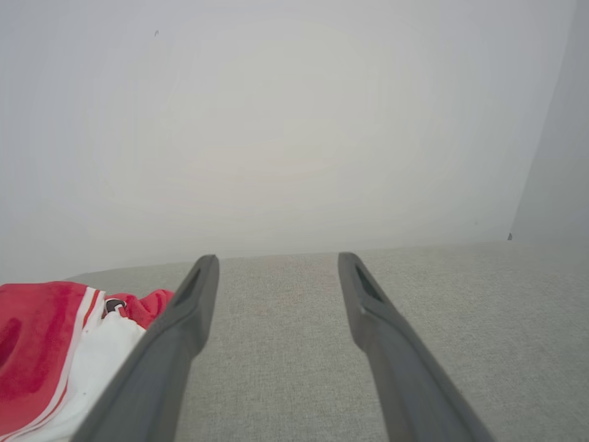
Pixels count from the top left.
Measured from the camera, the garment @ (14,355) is 19cm away.
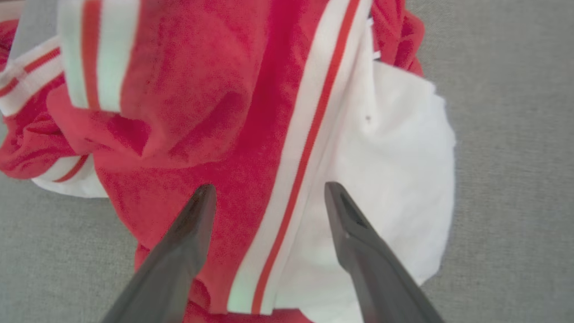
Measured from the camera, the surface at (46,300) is 17cm away.
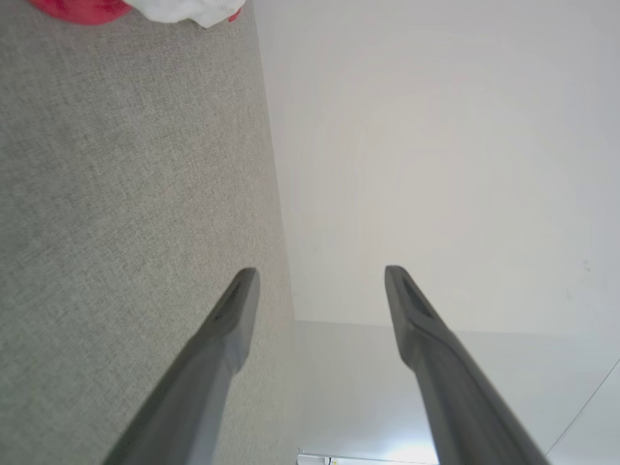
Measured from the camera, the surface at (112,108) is 15cm away.
